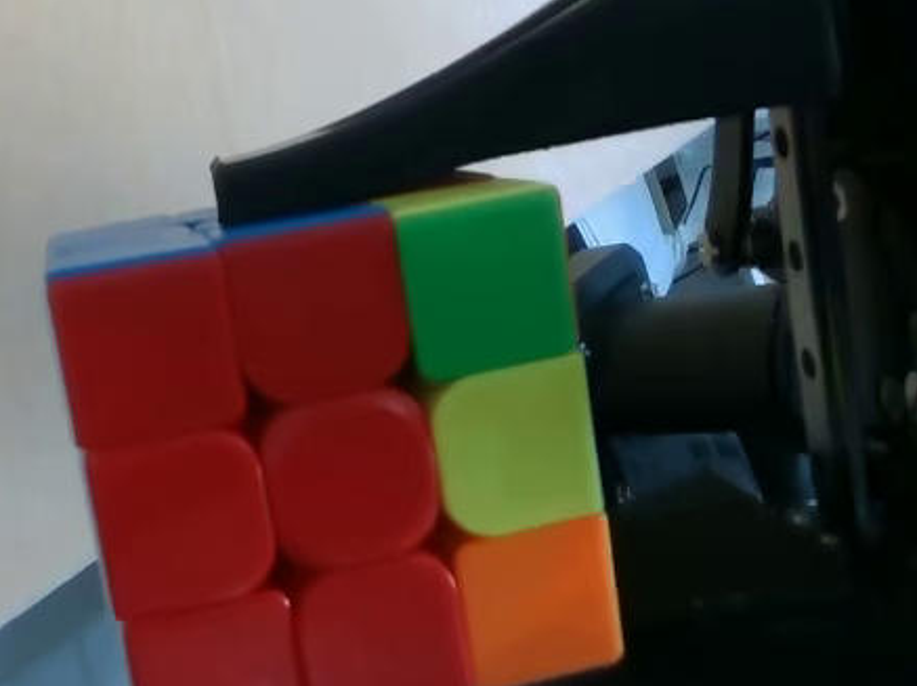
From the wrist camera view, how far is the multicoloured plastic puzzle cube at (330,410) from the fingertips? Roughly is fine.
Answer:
3 cm.
